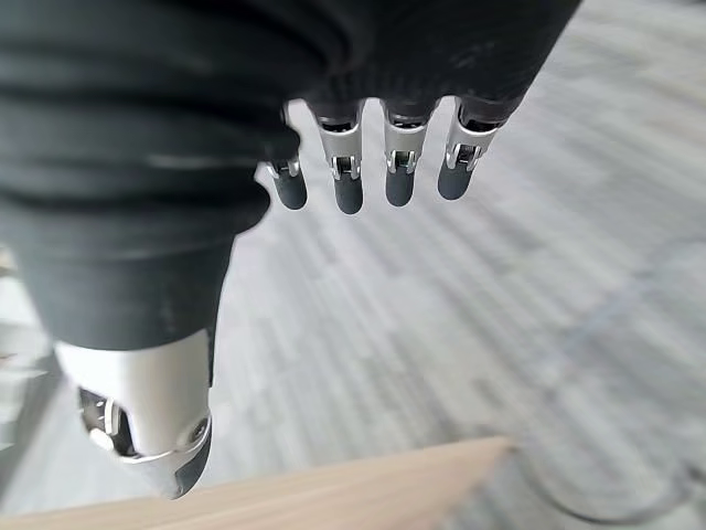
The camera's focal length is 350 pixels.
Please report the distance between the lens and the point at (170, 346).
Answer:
3.1 inches from the camera.
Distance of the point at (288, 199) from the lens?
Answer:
Roughly 6.0 inches.
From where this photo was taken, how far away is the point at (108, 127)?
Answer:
1.5 inches or so.
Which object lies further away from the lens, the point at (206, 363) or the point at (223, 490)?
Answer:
The point at (223, 490), it's more distant.
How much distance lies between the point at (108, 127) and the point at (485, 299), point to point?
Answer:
approx 28.7 inches
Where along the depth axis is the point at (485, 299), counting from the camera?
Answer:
Looks like 27.1 inches.
